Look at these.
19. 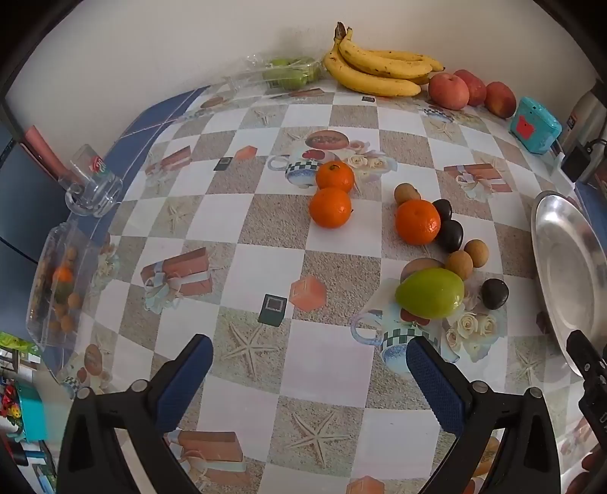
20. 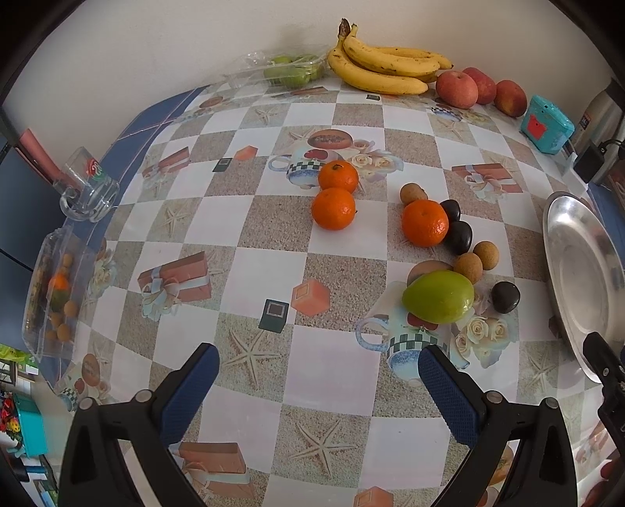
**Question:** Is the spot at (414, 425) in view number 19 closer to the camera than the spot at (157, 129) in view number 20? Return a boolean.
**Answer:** true

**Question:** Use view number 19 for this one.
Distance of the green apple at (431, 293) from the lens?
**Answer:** roughly 14.8 cm

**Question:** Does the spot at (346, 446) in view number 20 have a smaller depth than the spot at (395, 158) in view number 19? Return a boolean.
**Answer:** true

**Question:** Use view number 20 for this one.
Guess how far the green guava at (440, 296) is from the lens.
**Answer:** roughly 14.7 cm

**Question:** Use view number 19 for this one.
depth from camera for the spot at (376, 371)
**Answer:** roughly 16.2 cm

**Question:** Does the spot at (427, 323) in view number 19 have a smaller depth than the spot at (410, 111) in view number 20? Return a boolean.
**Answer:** true

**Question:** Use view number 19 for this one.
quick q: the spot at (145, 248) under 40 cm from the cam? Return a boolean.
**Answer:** true

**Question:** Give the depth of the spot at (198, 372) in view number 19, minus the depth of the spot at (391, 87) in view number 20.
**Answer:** -19.1 cm

